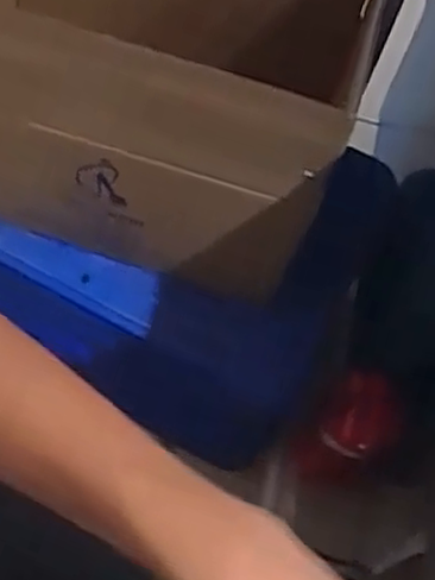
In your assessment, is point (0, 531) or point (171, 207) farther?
point (171, 207)

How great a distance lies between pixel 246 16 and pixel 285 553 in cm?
80.8

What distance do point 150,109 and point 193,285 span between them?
0.30m

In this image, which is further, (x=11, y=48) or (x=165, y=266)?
(x=165, y=266)

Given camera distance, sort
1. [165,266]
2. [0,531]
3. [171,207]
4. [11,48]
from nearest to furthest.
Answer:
[0,531], [11,48], [171,207], [165,266]

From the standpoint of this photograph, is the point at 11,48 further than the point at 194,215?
No

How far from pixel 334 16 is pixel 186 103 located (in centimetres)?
32.2

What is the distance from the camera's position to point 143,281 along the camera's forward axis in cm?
101.2

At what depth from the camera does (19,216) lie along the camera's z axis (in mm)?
972

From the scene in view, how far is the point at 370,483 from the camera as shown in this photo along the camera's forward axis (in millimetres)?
1050

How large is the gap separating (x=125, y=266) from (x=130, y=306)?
0.05m

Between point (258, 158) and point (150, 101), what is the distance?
0.12m

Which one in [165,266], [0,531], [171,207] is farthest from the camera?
[165,266]

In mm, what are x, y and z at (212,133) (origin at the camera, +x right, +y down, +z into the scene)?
(-6, -146, 769)

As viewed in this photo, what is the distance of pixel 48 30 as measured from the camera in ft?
2.37

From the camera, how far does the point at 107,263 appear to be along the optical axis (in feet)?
3.32

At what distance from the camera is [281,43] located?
103.6 cm

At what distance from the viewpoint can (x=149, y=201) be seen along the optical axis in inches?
35.15

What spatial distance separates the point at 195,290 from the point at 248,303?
0.220 ft

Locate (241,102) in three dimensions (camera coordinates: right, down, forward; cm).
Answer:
(2.0, -16.4, 72.3)

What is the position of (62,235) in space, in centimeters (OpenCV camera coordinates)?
(-18.9, -6.6, 98.9)

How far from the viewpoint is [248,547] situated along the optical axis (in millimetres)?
339

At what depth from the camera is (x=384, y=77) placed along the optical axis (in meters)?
1.45
